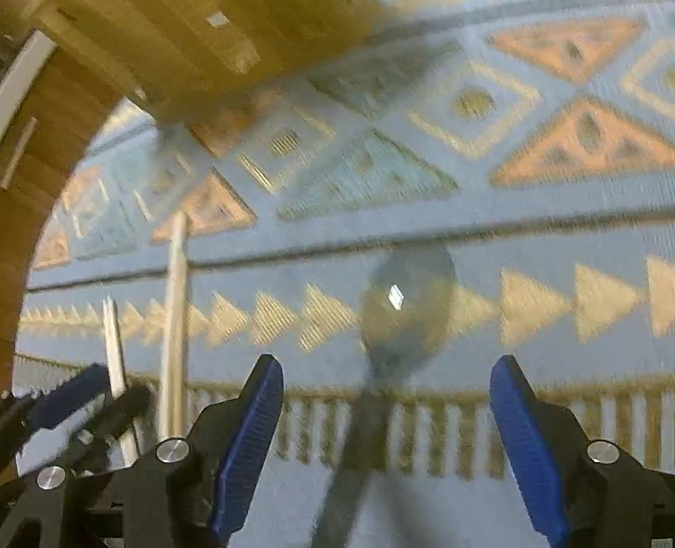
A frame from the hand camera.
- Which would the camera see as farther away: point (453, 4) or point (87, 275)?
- Point (87, 275)
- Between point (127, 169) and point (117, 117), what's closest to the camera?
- Point (127, 169)
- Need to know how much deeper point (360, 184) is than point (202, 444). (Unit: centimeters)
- 11.1cm
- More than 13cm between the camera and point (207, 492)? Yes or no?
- No
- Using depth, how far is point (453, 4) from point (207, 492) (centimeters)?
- 25.6cm
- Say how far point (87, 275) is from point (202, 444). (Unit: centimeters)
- 26.4cm
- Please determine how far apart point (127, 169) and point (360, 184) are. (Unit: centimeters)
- 21.6cm
